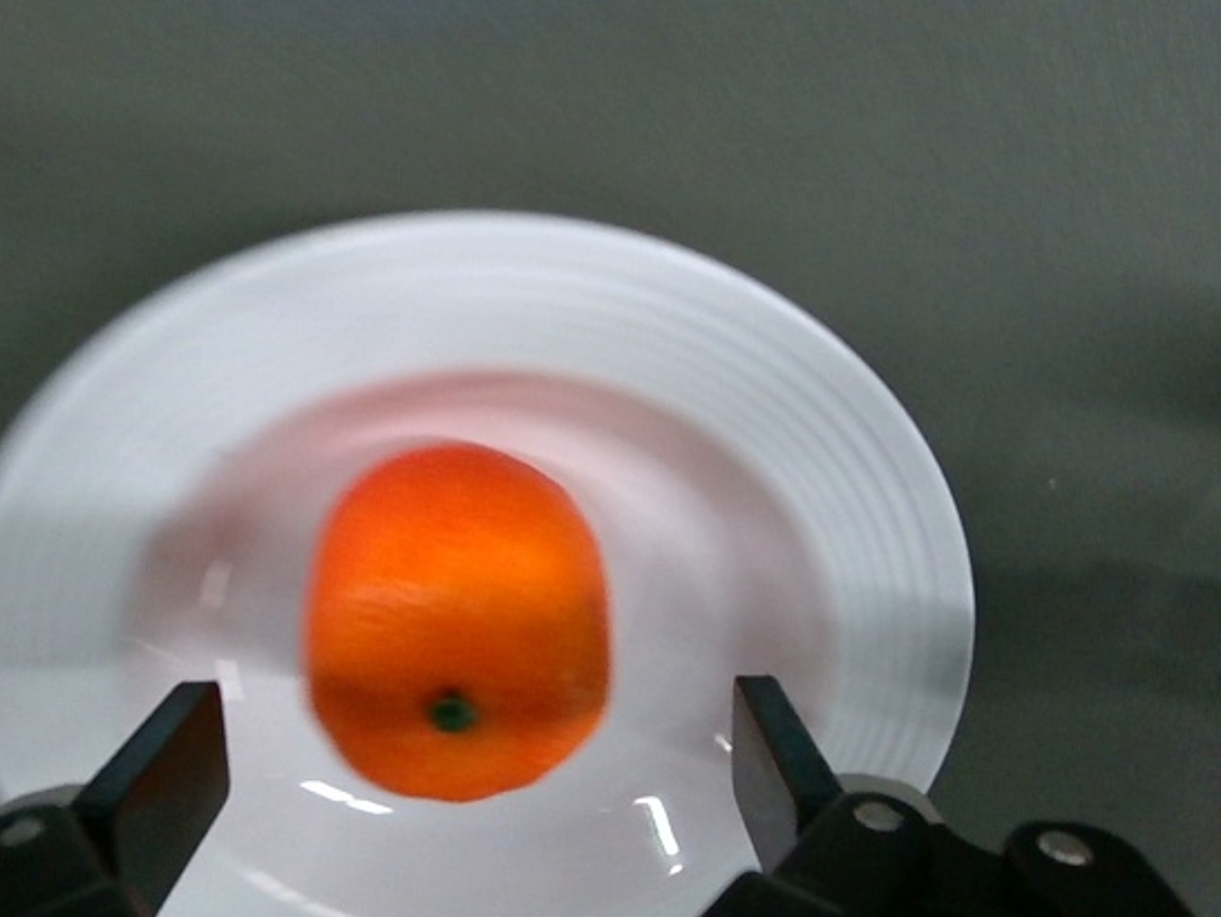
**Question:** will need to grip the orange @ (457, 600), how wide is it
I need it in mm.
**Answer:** Close to 55 mm.

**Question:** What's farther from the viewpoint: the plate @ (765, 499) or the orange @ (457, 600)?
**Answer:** I think the plate.

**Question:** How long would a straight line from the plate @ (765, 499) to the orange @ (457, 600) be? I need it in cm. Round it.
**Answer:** My estimate is 7 cm.

